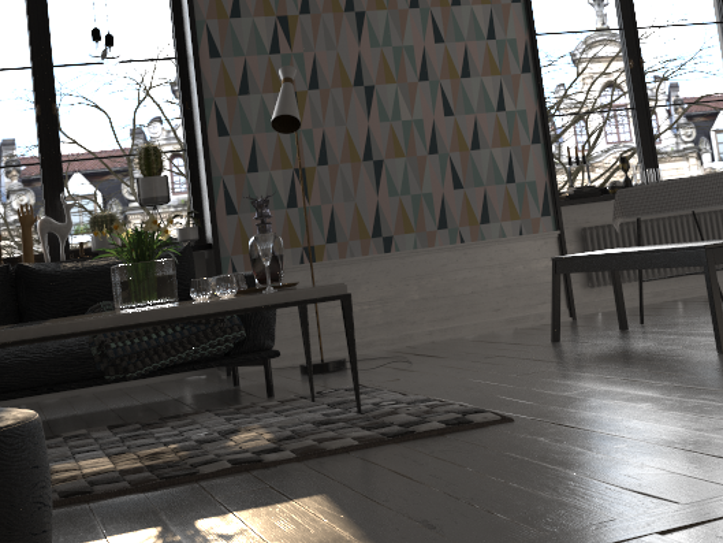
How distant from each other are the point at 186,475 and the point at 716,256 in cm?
257

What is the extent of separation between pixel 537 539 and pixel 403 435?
153 centimetres

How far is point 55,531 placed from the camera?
3.31 m

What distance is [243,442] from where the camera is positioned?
4292mm

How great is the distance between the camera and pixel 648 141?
8574 millimetres

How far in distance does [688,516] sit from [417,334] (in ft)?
17.5

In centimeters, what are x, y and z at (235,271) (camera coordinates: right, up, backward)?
(-76, 1, -750)

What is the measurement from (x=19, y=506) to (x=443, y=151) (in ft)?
17.8

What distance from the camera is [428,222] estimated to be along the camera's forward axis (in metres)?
7.86

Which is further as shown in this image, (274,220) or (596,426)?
(274,220)

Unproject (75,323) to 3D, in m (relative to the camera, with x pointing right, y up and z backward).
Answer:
(-0.99, -0.17, -4.35)

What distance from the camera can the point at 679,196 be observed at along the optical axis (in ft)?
20.8

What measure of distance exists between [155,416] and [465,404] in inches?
67.6

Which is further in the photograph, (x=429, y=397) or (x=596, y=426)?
(x=429, y=397)

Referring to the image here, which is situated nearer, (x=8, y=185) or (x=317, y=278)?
(x=317, y=278)

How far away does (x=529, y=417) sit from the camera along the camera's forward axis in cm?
409

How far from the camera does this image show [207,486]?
3665mm

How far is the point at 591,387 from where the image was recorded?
182 inches

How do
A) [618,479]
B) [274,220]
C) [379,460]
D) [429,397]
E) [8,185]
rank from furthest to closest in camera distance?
[8,185] → [274,220] → [429,397] → [379,460] → [618,479]

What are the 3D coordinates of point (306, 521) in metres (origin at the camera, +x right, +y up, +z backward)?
(-0.13, -0.58, -2.98)

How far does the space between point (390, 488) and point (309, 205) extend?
4.53m

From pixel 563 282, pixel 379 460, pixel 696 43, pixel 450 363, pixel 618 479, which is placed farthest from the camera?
pixel 696 43

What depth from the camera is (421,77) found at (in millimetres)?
7876
